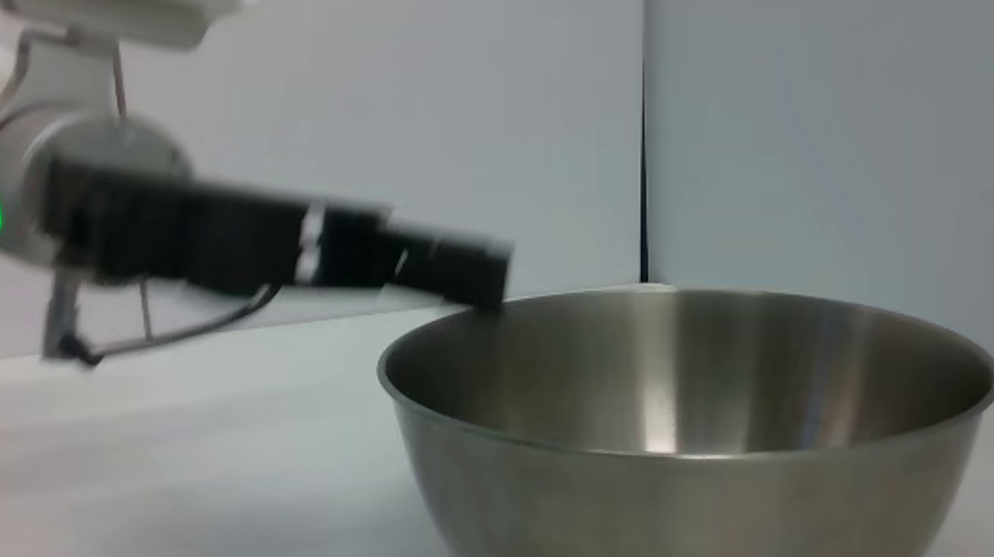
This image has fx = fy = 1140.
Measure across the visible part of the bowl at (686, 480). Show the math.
True size ≈ 18.1 cm
Opposite edges: (408, 455), (957, 490)
Apparent size = √((957 - 408)² + (490 - 455)²) = 550 px
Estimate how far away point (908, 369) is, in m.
0.445
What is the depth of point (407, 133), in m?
0.875
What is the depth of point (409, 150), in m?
0.879
